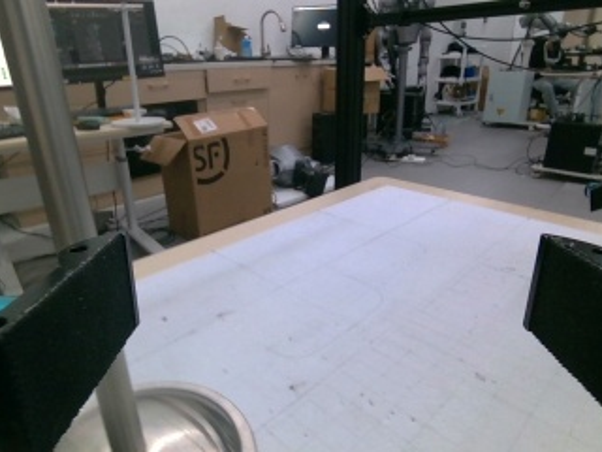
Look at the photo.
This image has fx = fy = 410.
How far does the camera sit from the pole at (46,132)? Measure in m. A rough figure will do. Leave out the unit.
0.16
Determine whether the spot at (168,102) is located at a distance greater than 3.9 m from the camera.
no
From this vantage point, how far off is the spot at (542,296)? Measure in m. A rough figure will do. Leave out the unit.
0.09
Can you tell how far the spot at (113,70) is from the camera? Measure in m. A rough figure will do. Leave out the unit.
1.79
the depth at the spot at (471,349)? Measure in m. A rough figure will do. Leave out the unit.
0.35
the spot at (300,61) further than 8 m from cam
no
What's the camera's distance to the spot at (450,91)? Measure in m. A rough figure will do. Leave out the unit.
5.79
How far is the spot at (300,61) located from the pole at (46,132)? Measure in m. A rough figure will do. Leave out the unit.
3.53
